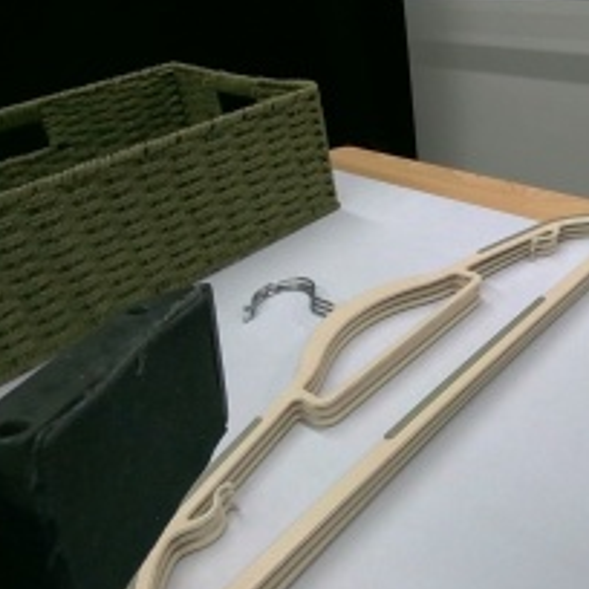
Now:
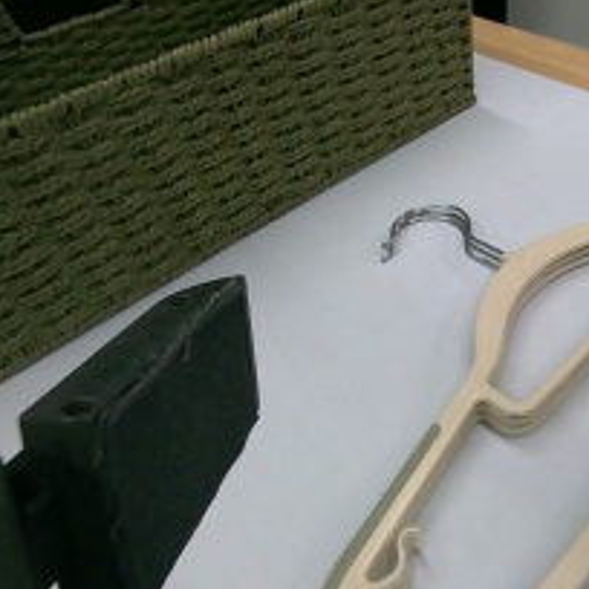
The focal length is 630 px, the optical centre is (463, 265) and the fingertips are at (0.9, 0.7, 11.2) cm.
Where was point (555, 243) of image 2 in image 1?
[374, 294]
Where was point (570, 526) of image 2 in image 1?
[350, 476]
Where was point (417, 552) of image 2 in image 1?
[235, 508]
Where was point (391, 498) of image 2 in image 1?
[216, 465]
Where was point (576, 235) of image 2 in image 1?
[391, 287]
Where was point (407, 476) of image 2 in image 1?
[231, 451]
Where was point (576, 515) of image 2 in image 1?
[355, 468]
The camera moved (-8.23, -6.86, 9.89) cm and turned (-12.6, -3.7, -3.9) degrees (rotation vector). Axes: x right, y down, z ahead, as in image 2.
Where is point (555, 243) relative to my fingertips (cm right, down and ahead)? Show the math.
Match in image 1: (374, 294)
Lens distortion: small
Without the rotation = (374, 294) rotated by (12.6, 3.7, 3.9) degrees = (417, 150)
Disparity in x = 417 - 555 = -138 px
Pixels from centre = 417 - 463 = -46 px
Depth = (focal length · move right - pixels from centre · move ahead) / disparity = (630 · (-8.23) - (-46) · 9.89) / (-138) = (-5184.9 - (-454.94)) / (-138) = -4729.96 / (-138) = 34.3 cm
Right of the camera = (x - centre x) · depth / focal length = (555 - 463) · 34.3 / 630 = 5.0 cm
Down from the camera = (y - centre y) · depth / focal length = (243 - 265) · 34.3 / 630 = -1.2 cm
Offset = (right, down, depth) - fingertips = (5.0, -1.2, 34.3) - (0.9, 0.7, 11.2) = (4.1, -1.9, 23.1) cm
Between the fingers? no
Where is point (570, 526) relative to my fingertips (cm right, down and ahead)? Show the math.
Match in image 1: (350, 476)
Lens distortion: small
Without the rotation = (350, 476) rotated by (12.6, 3.7, 3.9) degrees = (387, 323)
Disparity in y = 323 - 526 = -203 px
Pixels from centre = 323 - 265 = 58 px
Depth = (focal length · move down - pixels from centre · move ahead) / disparity = (630 · (-6.86) - 58 · 9.89) / (-203) = (-4321.8 - 573.62) / (-203) = -4895.42 / (-203) = 24.1 cm
Right of the camera = (x - centre x) · depth / focal length = (570 - 463) · 24.1 / 630 = 4.1 cm
Down from the camera = (y - centre y) · depth / focal length = (526 - 265) · 24.1 / 630 = 10.0 cm
Offset = (right, down, depth) - fingertips = (4.1, 10.0, 24.1) - (0.9, 0.7, 11.2) = (3.2, 9.3, 12.9) cm
Between the fingers? no
